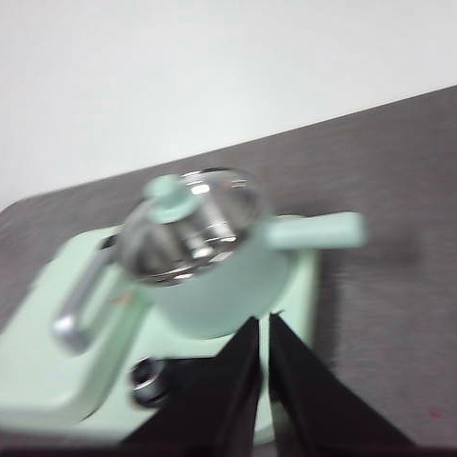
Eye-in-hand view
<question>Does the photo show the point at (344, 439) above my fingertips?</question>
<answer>no</answer>
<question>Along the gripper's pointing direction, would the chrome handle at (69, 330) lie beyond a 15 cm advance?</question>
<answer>yes</answer>
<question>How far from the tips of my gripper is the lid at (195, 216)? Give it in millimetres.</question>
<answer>289 mm</answer>
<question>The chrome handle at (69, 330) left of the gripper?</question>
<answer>yes</answer>
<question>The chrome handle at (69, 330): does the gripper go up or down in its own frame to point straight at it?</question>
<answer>down</answer>
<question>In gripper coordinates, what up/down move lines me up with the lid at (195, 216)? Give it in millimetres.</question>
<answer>64 mm down</answer>
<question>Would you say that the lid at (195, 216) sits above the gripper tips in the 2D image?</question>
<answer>yes</answer>
